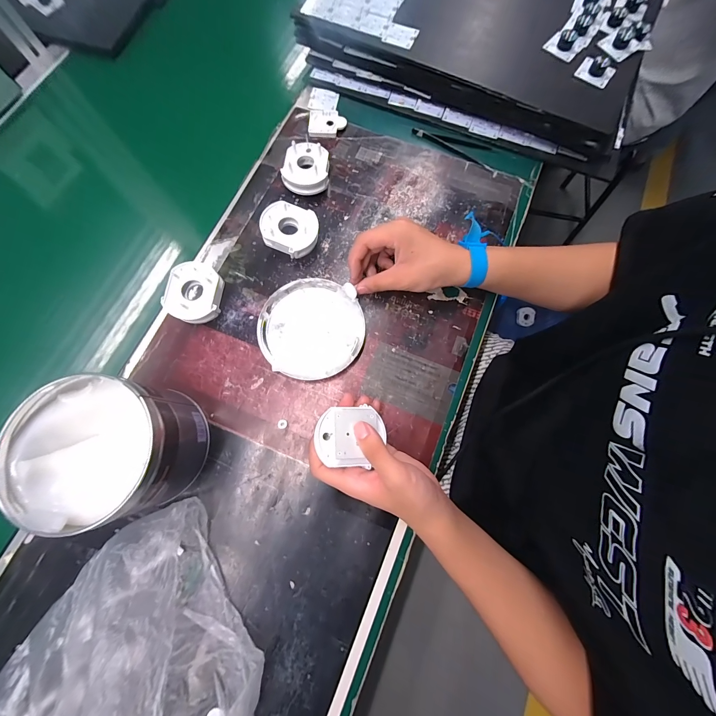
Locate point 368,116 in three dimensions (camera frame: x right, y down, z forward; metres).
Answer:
(0.017, -0.377, 0.473)

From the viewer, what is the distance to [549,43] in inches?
17.05

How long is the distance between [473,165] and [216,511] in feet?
1.857

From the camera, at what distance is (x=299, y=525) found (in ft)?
1.080

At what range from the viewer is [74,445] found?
293 mm

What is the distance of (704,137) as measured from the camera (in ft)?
4.552

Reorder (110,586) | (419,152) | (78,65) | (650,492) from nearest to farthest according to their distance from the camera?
(650,492)
(110,586)
(419,152)
(78,65)

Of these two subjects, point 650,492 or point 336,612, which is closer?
point 650,492

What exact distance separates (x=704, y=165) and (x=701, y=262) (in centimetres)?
205.9

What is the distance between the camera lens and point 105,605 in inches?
10.01

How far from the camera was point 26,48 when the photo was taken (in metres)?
0.500

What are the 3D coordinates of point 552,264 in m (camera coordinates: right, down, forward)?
(0.223, -0.107, 0.347)

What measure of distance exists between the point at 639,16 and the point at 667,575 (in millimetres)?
747

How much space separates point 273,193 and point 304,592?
49.8 cm

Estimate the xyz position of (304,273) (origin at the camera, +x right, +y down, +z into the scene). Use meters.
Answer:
(-0.070, -0.112, 0.401)

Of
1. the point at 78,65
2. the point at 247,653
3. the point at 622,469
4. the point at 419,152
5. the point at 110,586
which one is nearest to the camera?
the point at 622,469

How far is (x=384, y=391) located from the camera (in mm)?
365

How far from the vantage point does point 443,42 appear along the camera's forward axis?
1.425 ft

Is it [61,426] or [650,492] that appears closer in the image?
[650,492]

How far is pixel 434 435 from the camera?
353mm

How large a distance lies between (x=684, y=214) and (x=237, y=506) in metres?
0.521

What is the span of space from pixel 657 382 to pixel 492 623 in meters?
0.262

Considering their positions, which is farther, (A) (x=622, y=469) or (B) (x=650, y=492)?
(A) (x=622, y=469)
